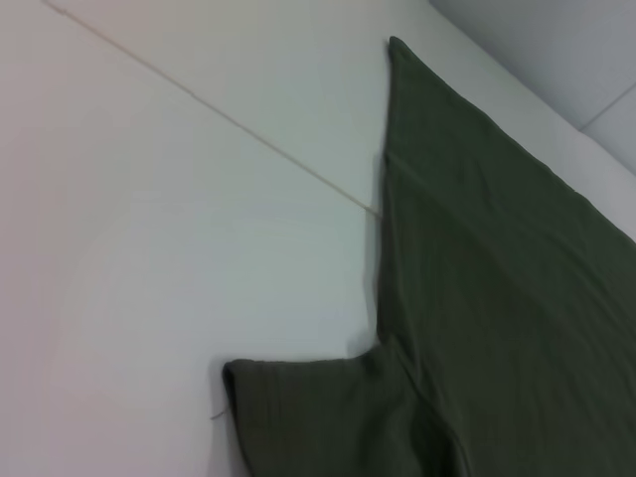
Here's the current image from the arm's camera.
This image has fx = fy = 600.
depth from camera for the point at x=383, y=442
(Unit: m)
0.261 metres
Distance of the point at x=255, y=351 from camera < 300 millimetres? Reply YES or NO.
YES
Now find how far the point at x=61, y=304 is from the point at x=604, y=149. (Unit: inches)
38.6 inches
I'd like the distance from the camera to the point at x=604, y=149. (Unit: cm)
99.2 centimetres
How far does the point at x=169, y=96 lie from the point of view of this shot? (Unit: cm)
32.2 centimetres
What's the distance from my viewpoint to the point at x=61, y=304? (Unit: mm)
205 millimetres
